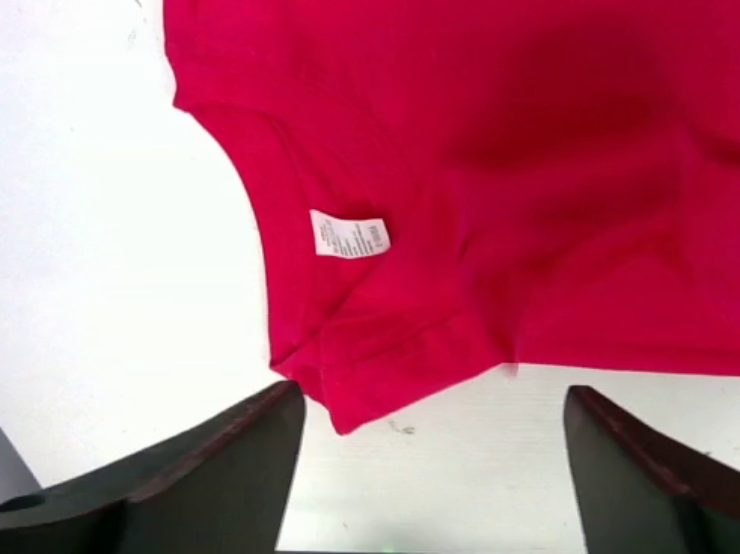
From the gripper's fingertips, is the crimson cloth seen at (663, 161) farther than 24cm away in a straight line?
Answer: Nope.
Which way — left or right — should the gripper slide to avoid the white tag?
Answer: Right.
